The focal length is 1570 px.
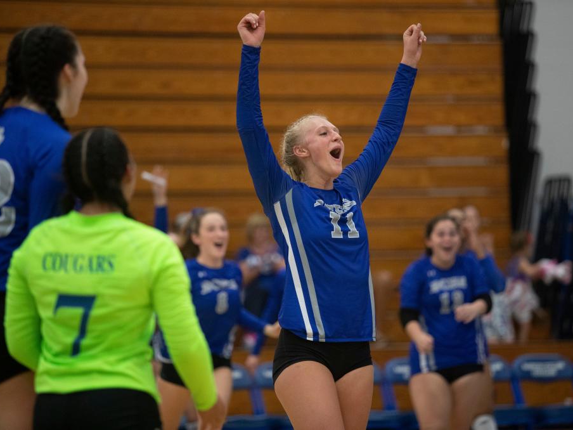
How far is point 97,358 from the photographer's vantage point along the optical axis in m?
4.72

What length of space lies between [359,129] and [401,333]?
2.99 metres

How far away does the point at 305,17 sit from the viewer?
2100cm

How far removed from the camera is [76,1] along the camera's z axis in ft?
66.4

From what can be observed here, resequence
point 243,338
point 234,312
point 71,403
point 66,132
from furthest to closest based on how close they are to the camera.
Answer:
point 243,338 > point 234,312 > point 66,132 > point 71,403

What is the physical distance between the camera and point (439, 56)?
69.7 feet

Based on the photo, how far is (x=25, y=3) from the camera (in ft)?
66.0

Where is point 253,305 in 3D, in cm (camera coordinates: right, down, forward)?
(-37, 102, 1778)

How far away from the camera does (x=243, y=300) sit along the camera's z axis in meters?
17.8

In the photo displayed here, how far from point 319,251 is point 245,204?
1324cm

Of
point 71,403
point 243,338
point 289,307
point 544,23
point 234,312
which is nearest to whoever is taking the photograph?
point 71,403

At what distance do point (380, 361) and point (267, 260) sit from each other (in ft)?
5.64

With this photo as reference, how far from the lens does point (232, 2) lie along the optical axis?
20812 millimetres

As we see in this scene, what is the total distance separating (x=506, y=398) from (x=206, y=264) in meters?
6.15

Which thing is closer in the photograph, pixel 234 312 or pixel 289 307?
pixel 289 307

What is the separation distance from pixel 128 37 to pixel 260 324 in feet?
28.6

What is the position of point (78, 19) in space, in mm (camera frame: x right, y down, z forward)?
(-2682, -2511, 20262)

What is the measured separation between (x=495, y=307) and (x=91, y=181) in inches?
564

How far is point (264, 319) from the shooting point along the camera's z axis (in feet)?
48.7

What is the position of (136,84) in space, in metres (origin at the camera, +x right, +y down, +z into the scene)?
(-1.94, -1.69, 20.36)

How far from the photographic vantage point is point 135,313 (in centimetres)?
477

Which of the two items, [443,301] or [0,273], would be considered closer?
[0,273]

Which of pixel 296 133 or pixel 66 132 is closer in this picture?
pixel 66 132
